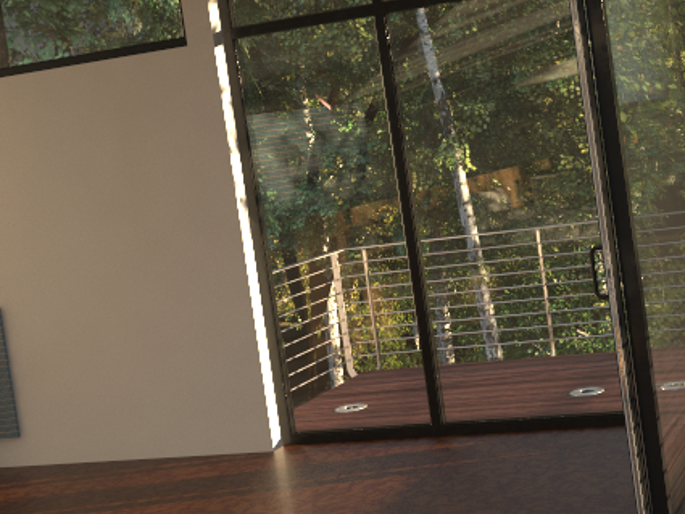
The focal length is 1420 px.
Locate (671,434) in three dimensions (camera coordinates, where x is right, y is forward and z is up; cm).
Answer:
(108, 463, -58)

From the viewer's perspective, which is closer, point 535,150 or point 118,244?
point 535,150

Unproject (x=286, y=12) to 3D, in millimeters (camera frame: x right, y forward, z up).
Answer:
(-262, 6708, 1156)

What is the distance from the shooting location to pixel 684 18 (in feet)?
18.8

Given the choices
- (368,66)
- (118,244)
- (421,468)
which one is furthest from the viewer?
(118,244)

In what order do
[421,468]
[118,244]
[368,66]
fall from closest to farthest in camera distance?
[421,468]
[368,66]
[118,244]

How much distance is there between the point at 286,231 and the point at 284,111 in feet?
1.87

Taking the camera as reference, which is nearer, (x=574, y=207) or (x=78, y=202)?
(x=574, y=207)

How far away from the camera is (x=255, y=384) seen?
691cm

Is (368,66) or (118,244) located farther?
(118,244)

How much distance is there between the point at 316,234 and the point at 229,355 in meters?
0.73

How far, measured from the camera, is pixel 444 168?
21.3 ft

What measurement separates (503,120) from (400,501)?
5.95ft

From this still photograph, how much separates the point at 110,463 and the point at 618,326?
11.8 feet

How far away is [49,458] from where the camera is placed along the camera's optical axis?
292 inches

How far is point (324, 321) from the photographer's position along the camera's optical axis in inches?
269

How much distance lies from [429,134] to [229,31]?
1.12m

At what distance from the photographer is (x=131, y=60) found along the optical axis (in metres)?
6.94

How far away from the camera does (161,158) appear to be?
273 inches

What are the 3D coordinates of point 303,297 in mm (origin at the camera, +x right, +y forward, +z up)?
(-182, 6866, -191)

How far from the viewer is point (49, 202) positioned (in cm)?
723

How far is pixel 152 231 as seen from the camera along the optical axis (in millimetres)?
7017

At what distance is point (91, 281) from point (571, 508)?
3.02 m
